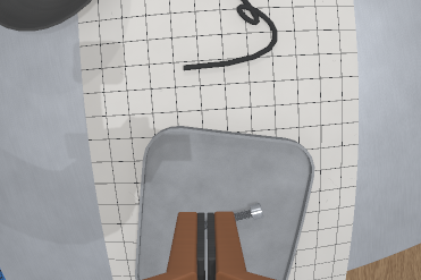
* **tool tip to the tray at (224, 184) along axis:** 218 mm
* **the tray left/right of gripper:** right
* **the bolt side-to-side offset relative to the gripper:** 50 mm right
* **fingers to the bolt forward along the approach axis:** 195 mm
